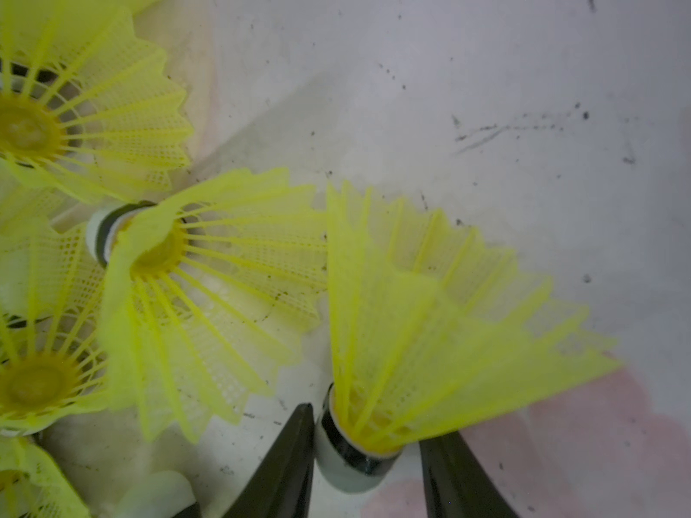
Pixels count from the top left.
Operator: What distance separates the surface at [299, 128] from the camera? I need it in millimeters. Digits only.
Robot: 104
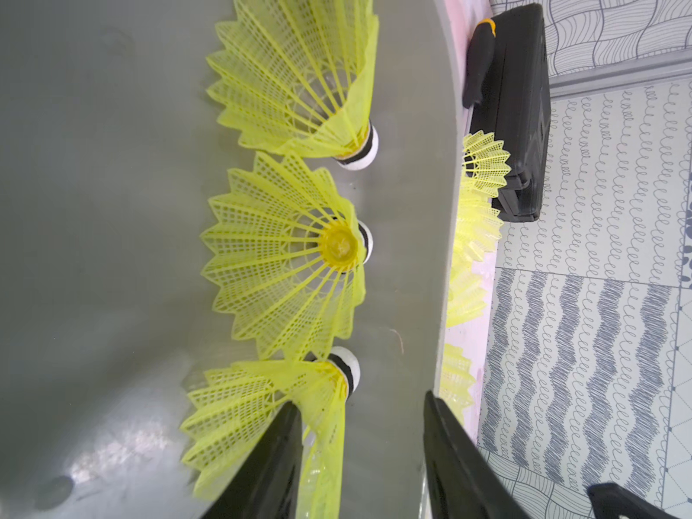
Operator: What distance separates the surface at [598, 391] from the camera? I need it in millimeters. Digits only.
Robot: 480
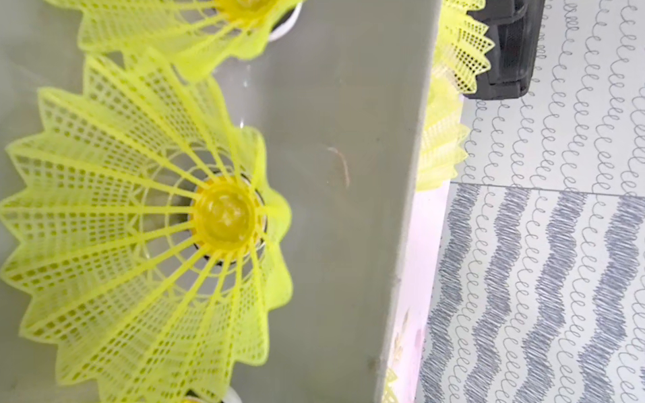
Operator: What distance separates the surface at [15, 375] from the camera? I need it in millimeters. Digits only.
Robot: 88
